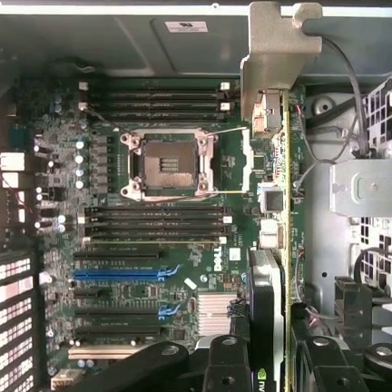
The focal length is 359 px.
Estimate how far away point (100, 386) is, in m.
0.081
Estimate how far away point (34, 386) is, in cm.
37.3
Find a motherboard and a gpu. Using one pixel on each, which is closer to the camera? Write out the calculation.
Motherboard: pixel (168, 215), depth ~ 37.7 cm
Gpu: pixel (268, 286), depth ~ 13.7 cm
Comparison: 13.7 < 37.7
Closer: gpu
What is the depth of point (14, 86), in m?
0.361
